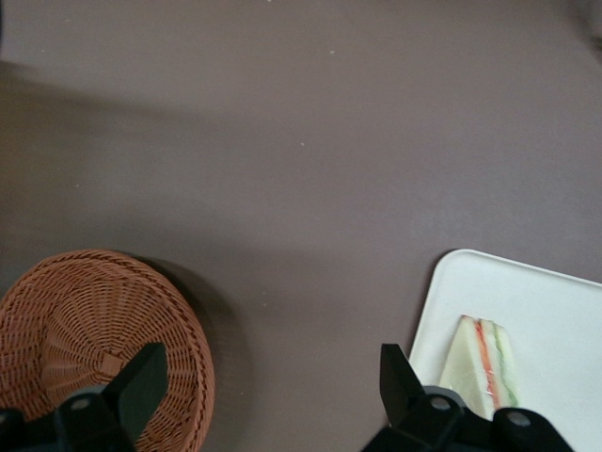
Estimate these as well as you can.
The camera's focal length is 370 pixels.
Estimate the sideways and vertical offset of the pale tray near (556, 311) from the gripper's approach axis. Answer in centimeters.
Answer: 29cm to the right, 7cm down
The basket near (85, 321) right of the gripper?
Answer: No
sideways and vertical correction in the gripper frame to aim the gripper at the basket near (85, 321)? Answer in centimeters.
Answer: 26cm to the left, 11cm down
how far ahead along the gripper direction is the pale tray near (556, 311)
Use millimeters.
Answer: Roughly 219mm
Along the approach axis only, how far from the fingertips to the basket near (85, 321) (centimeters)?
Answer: Roughly 28cm
